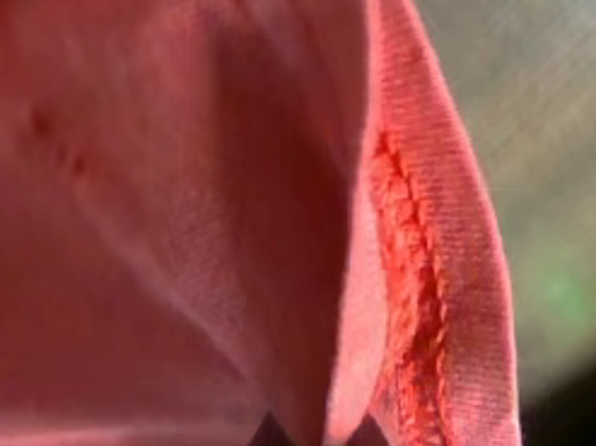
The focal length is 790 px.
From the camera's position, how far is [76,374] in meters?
0.15

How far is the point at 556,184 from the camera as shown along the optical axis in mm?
152

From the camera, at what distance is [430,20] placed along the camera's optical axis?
12.6 centimetres

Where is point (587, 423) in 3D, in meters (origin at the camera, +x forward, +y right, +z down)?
(0.207, 0.076, 0.052)

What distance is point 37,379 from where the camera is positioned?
15.0cm

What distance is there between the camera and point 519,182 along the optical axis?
0.15 m

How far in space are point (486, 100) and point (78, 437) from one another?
3.92 inches

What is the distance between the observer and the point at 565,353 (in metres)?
0.19

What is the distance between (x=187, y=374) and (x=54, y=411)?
27mm

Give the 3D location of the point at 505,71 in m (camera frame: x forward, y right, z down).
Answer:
(0.133, 0.036, -0.026)

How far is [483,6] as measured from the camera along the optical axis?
0.408 ft

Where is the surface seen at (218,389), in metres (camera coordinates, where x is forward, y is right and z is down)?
(0.145, -0.014, 0.030)

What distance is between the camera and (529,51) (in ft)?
0.43

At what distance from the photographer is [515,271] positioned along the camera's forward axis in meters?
0.17
